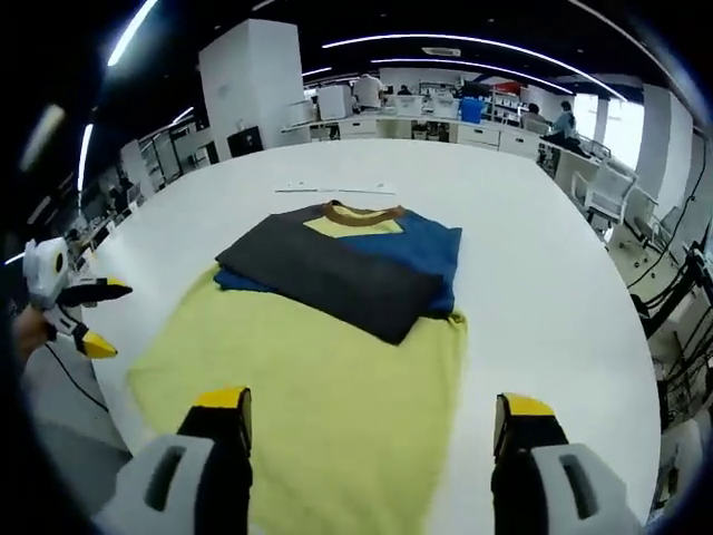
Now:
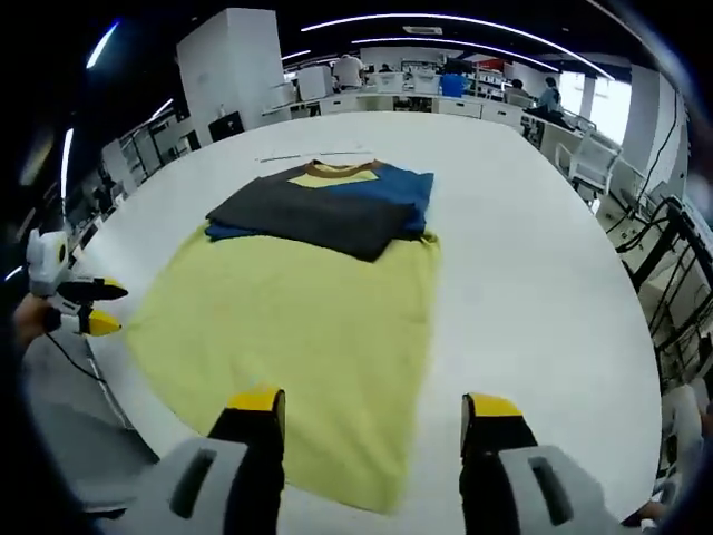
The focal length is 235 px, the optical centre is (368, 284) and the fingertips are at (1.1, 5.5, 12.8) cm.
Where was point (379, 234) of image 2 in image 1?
[404, 311]
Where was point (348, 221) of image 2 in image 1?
[369, 289]
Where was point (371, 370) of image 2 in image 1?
[389, 465]
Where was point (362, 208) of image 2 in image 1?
[386, 274]
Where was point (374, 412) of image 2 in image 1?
[389, 499]
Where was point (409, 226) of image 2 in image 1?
[437, 304]
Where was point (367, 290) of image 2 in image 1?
[388, 380]
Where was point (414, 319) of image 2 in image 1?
[437, 416]
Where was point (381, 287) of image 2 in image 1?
[404, 377]
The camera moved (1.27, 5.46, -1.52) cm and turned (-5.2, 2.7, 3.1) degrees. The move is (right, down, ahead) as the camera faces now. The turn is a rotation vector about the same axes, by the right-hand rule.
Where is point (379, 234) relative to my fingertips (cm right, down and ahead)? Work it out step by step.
Same point in image 1: (404, 311)
Lens distortion: small
Corrected for the turn = (404, 311) rotated by (5.2, -2.7, -3.1) degrees = (393, 288)
Shift in y = 288 - 234 = 54 px
Pixels from centre = 288 - 284 = 4 px
Depth = (focal length · move down - pixels from centre · move ahead) / shift = (235 · 5.46 - 4 · (-1.52)) / 54 = (1283.1 - (-6.08)) / 54 = 1289.18 / 54 = 23.9 cm
Right of the camera = (x - centre x) · depth / focal length = (379 - 368) · 23.9 / 235 = 1.1 cm
Down from the camera = (y - centre y) · depth / focal length = (234 - 284) · 23.9 / 235 = -5.1 cm
From the fingertips = (right, down, depth) - fingertips = (1.1, -5.1, 23.9) - (1.1, 5.5, 12.8) = (0.0, -10.6, 11.1) cm
If I closed now, would that point be between the fingertips? no
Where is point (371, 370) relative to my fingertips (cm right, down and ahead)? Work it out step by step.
Same point in image 1: (389, 465)
Lens distortion: too large to triangulate
Depth ≈ 15.4 cm
Right of the camera ≈ 0.2 cm
Down from the camera ≈ 5.9 cm
From the fingertips = (right, down, depth) - fingertips = (0.2, 5.9, 15.4) - (1.1, 5.5, 12.8) = (-0.9, 0.4, 2.6) cm
If I closed now, would that point be between the fingertips? no
